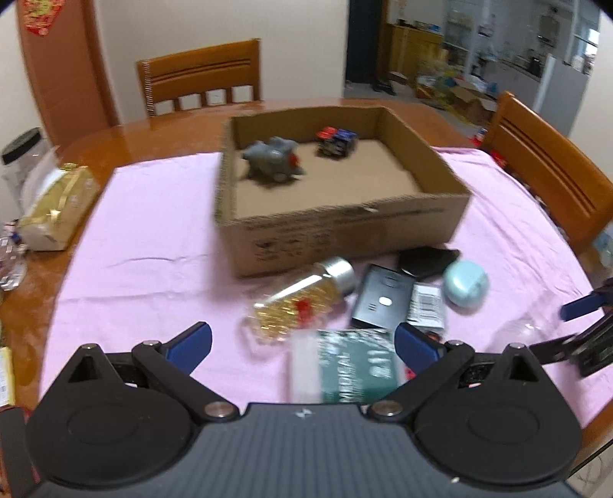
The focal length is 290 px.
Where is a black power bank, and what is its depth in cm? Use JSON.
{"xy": [386, 291], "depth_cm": 24.6}
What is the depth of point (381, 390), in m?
0.171
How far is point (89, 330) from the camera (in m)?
0.227
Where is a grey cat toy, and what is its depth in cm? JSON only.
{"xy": [275, 159], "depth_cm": 31.4}
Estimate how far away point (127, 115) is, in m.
1.723
